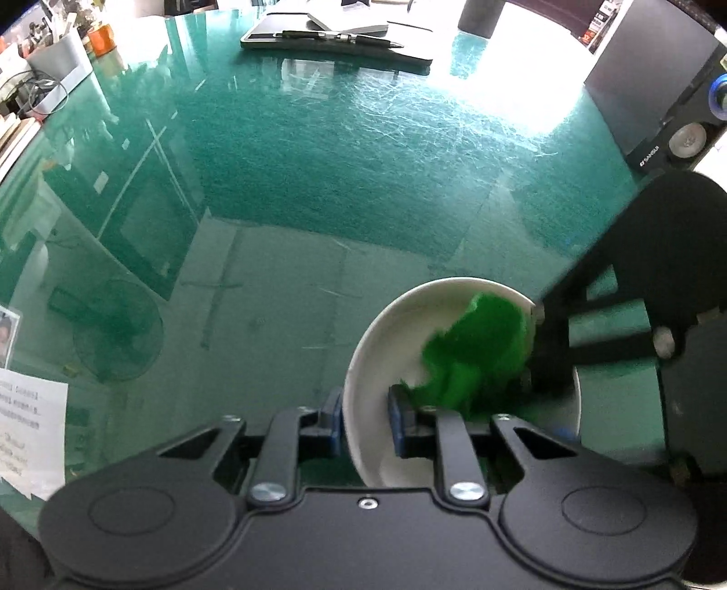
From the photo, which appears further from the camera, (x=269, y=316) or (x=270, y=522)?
(x=269, y=316)

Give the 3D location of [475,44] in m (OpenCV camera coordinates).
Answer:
(0.167, -0.427, 0.388)

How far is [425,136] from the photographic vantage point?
291 millimetres

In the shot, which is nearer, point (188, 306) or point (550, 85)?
point (188, 306)

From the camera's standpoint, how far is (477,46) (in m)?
0.387

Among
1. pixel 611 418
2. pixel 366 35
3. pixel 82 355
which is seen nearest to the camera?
pixel 82 355

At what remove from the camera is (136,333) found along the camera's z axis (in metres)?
0.201

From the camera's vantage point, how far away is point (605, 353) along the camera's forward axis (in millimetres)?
98

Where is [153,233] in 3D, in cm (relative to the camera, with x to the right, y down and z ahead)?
(-17.3, -6.5, 22.6)

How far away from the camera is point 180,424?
188 mm

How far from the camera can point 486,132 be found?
12.13 inches

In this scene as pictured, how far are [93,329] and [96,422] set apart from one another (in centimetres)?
7.1

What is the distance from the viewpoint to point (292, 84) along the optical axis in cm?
29.7

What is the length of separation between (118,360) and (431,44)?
1.730 ft

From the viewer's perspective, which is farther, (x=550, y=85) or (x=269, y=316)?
(x=550, y=85)

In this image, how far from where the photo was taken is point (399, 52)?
324mm

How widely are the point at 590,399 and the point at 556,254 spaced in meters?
0.131

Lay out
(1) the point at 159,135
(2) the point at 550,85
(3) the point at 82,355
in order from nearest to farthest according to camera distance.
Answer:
(3) the point at 82,355 → (1) the point at 159,135 → (2) the point at 550,85

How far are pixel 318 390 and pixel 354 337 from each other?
0.042 meters

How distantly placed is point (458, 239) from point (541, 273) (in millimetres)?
80

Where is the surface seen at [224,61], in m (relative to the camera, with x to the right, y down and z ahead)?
(-0.181, -0.316, 0.306)

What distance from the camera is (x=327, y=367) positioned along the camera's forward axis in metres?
0.214

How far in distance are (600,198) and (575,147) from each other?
0.081m
